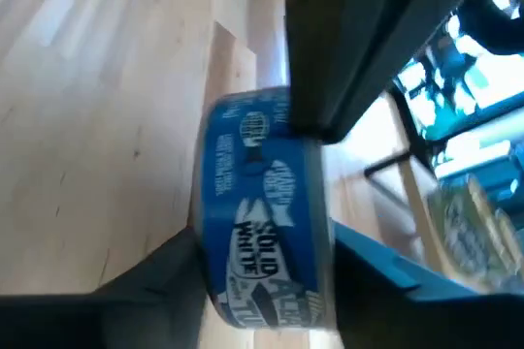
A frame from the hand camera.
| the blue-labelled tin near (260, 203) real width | 33 millimeters |
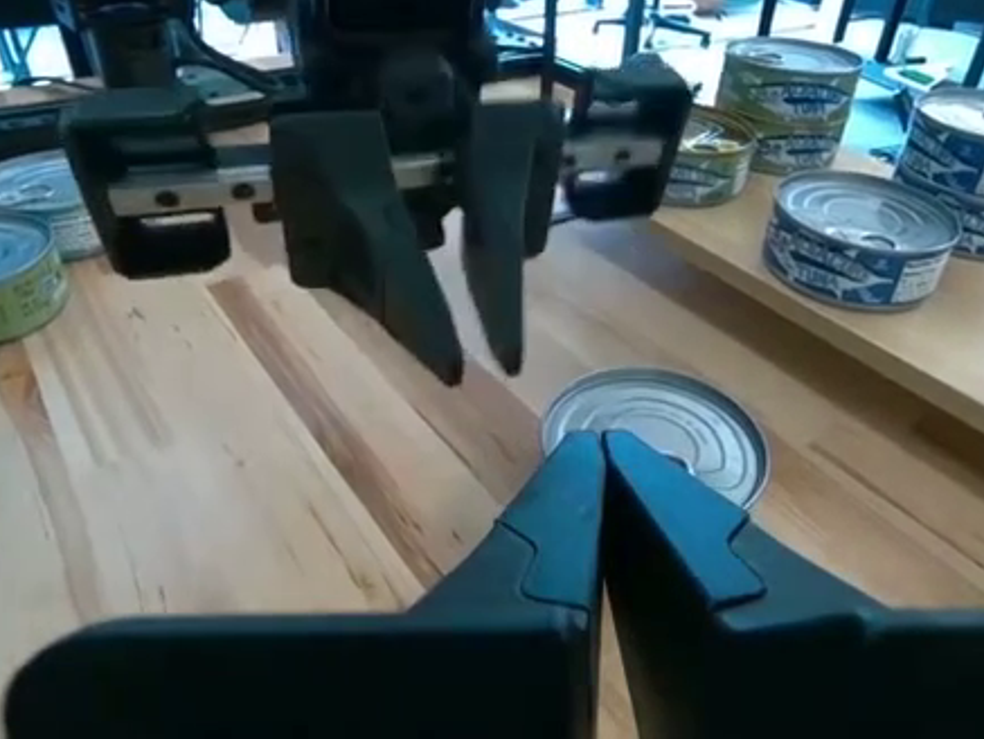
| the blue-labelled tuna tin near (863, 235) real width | 77 millimeters |
